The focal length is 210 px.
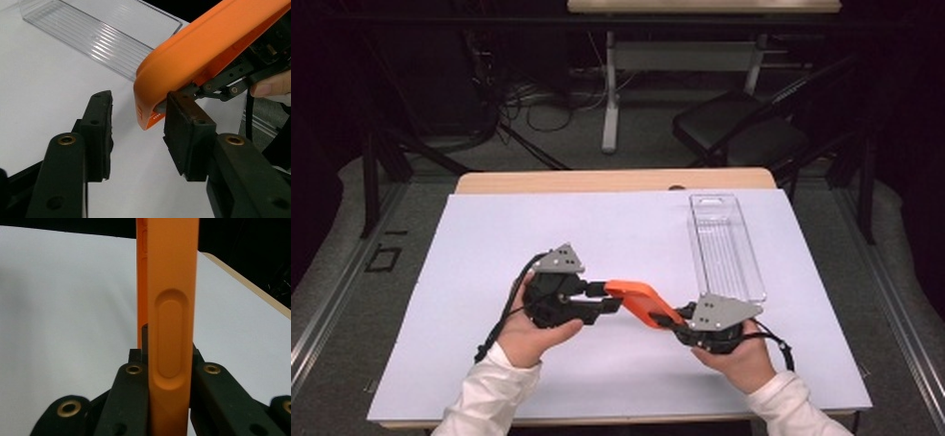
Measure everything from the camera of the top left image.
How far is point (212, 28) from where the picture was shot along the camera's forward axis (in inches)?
3.34

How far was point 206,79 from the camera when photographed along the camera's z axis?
0.19m

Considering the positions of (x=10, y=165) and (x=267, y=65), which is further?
(x=10, y=165)

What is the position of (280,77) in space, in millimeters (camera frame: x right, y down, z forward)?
(120, -28, 196)

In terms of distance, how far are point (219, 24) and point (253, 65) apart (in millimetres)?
130

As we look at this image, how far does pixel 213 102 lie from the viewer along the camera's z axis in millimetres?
357

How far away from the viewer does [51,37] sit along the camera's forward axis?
34.0 cm

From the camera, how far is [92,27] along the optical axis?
0.38 m

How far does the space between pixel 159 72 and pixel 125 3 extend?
42.7 centimetres

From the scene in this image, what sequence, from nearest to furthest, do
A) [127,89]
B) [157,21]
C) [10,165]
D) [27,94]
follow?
[10,165], [27,94], [127,89], [157,21]

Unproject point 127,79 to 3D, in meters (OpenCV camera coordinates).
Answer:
(-0.030, -0.048, 0.333)

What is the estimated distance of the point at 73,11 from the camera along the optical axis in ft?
1.29

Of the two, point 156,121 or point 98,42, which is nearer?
point 156,121

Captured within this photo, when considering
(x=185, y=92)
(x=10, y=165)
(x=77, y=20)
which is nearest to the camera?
(x=185, y=92)

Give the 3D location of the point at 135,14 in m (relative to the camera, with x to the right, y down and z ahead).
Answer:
(-0.021, -0.200, 0.441)

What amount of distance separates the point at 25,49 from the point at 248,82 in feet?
1.02

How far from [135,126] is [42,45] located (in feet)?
0.67

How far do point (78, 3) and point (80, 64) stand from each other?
0.574 ft

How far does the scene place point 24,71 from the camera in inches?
11.31

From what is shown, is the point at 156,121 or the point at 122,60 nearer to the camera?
the point at 156,121

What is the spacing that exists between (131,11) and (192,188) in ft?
1.22

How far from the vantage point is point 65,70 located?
1.014 feet

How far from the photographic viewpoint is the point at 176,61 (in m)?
0.09
